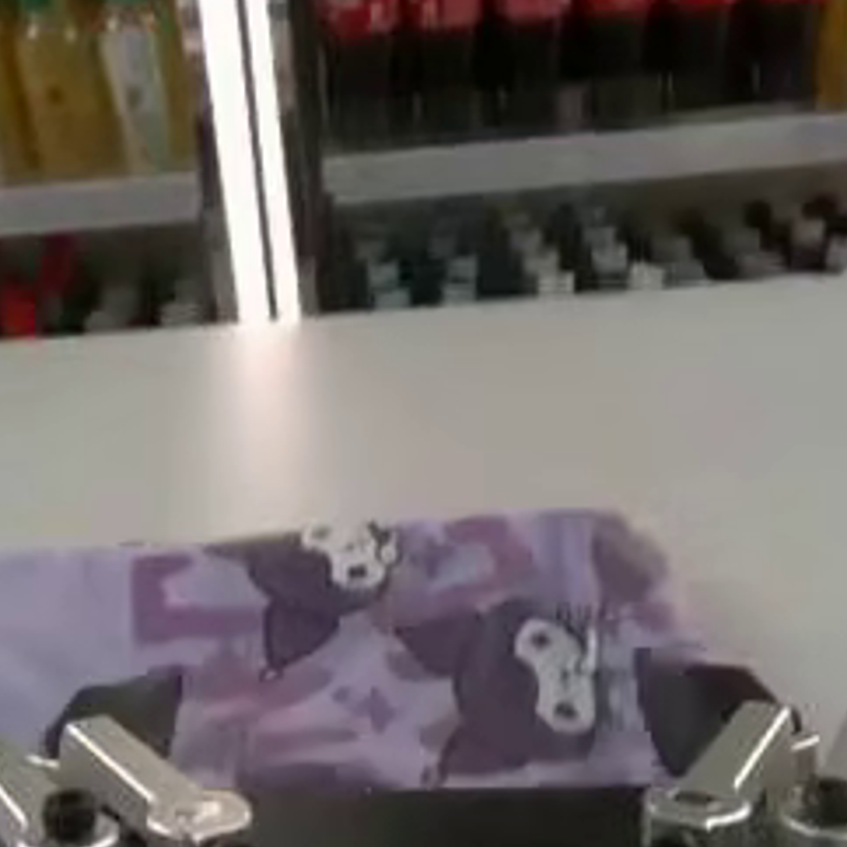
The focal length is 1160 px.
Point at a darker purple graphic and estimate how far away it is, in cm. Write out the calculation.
Position in the image: (516, 659)
Edge pixels: (491, 609), (528, 762)
Apparent size = sqrt((528 - 491)^2 + (762 - 609)^2) = 157 px
Real size: about 3.7 cm
Distance from the camera = focal length * real size / apparent size = 1160 * 3.7 / 157 = 27.3 cm
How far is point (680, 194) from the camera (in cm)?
125.5
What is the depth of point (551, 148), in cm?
97.2
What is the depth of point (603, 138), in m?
0.970
